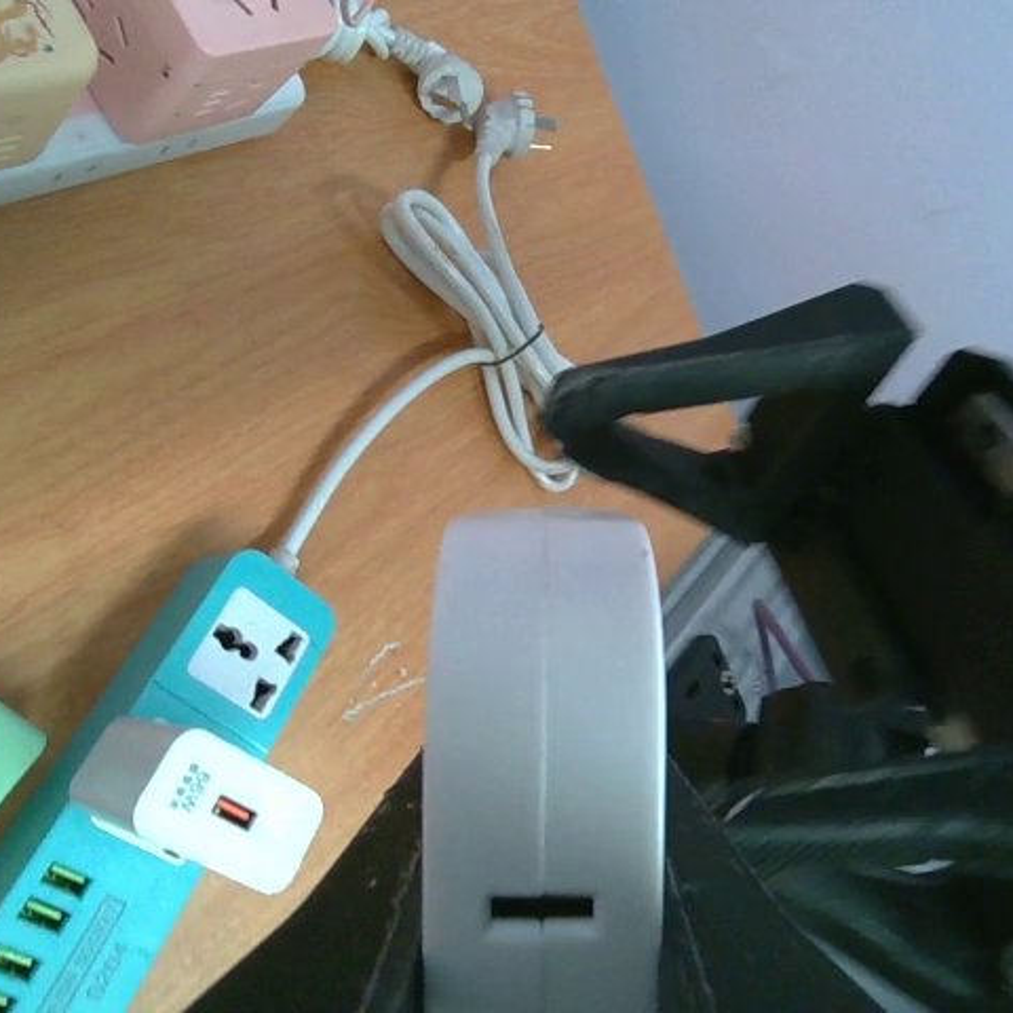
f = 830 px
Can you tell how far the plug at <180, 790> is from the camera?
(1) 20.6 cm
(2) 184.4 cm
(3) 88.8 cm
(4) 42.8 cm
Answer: 1
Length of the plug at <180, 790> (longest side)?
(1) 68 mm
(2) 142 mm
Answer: 1
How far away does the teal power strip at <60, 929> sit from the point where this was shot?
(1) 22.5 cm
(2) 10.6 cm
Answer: 1
